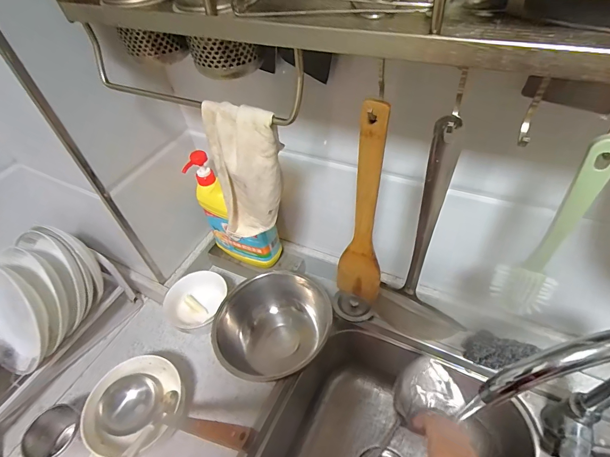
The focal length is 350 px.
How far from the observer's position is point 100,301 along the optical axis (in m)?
0.655

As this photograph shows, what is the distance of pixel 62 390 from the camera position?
0.651 meters

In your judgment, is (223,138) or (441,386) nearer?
(223,138)

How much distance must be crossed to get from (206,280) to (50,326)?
0.267 m

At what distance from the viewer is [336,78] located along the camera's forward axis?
1.436 feet

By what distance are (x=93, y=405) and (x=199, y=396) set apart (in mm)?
161

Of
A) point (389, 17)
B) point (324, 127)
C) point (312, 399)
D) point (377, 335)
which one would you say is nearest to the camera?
point (389, 17)

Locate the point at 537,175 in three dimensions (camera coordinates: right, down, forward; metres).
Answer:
(0.275, -0.063, 0.411)

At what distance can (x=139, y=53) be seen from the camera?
481mm

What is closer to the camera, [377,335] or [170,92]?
[170,92]

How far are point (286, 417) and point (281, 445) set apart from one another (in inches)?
1.89

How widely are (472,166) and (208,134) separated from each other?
1.068ft

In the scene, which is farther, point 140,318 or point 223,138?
point 140,318

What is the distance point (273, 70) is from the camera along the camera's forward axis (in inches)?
18.06

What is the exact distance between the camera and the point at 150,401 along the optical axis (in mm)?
586

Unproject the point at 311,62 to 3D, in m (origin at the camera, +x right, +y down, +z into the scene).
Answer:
(0.009, -0.193, 0.405)

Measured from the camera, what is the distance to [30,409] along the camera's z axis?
61.7 cm

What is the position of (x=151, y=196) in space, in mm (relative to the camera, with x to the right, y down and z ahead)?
(-276, -57, 627)

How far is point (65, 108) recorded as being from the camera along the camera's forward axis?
463mm

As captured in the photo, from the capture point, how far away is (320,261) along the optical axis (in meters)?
0.747

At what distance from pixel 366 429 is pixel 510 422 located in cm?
26.7

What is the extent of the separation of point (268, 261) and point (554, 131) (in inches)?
19.66

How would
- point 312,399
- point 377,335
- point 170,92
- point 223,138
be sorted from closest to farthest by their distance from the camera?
point 223,138, point 170,92, point 377,335, point 312,399
